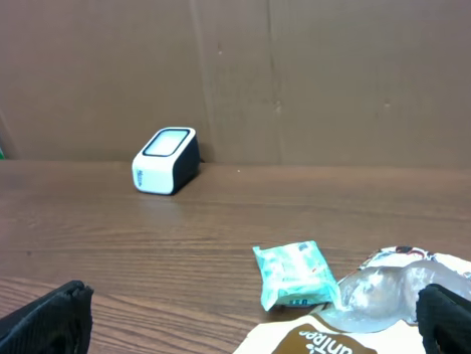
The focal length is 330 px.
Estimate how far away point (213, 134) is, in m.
0.683
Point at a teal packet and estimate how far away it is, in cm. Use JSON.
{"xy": [299, 282], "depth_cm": 30.6}
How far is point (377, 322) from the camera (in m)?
0.260
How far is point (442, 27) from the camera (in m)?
0.488
